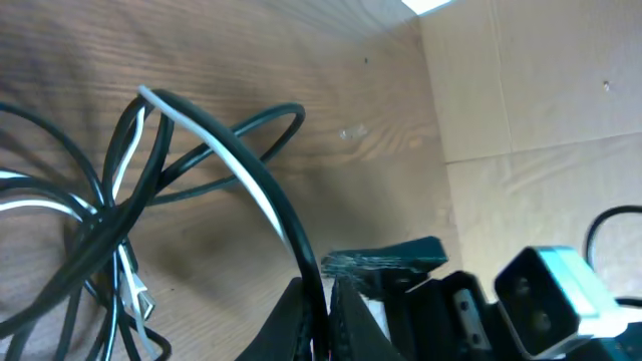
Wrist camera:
distance from camera to the spot at pixel (305, 220)?
=> It's 36.7 cm away.
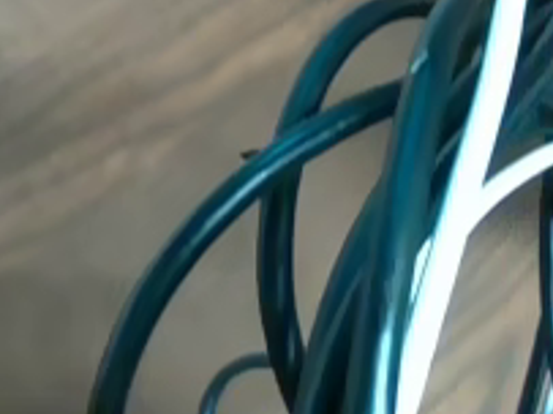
distance from camera to the spot at pixel (510, 12)?
=> It's 11.5 cm away.
